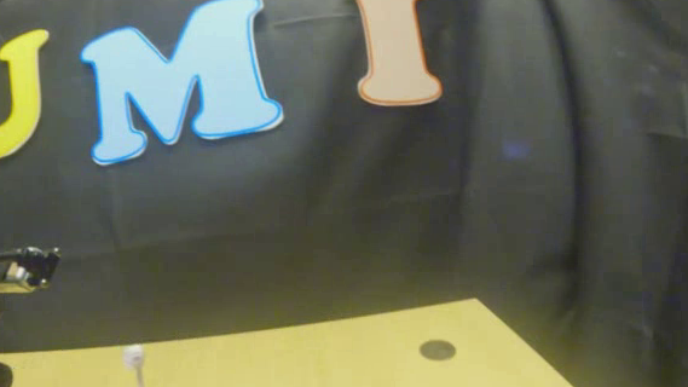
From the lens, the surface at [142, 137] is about 616 mm away.
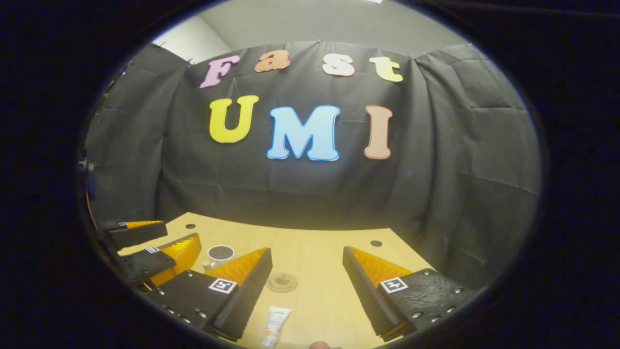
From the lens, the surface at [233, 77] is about 690 mm away.
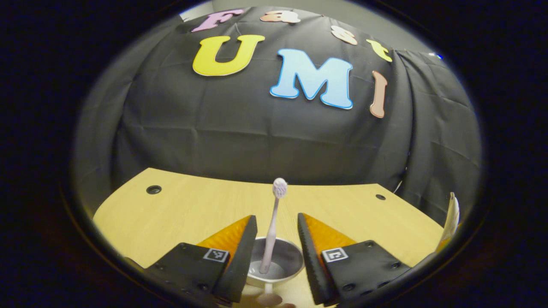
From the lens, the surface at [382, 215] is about 311 mm away.
